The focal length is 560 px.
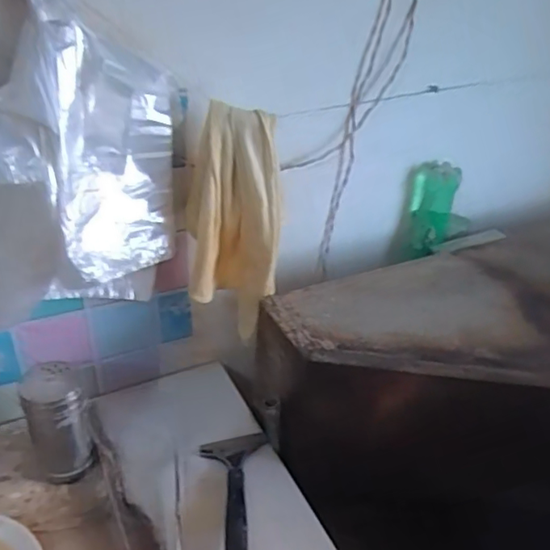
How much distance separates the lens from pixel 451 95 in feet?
2.976

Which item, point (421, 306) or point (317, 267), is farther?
point (317, 267)

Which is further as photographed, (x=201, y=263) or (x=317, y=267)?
(x=317, y=267)

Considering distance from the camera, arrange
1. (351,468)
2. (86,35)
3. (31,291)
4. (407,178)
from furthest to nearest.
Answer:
(407,178) > (351,468) > (31,291) > (86,35)

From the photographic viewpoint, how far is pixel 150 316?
92.5cm

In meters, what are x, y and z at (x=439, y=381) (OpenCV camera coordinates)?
(0.215, 0.139, 0.706)

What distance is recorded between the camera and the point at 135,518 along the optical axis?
75.6 centimetres

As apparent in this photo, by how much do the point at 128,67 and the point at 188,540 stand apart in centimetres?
59.1

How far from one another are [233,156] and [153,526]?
1.639ft

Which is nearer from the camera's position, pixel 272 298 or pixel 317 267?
pixel 272 298

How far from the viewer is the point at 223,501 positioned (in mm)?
773

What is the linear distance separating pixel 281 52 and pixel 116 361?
55.2 cm

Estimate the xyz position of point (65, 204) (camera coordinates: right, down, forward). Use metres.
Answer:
(-0.241, -0.081, 0.668)

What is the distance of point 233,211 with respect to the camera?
0.783 meters

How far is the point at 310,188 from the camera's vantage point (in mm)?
913

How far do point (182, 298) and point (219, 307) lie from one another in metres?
0.070

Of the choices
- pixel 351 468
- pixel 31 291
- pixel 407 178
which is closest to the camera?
pixel 31 291

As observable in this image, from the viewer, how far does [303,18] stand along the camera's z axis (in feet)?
2.246

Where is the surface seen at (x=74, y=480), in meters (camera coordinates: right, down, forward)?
(-0.281, 0.289, 0.799)

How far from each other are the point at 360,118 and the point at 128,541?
685 millimetres

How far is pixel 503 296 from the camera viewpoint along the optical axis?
0.858 m

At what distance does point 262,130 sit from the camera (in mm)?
721

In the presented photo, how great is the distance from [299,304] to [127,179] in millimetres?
287
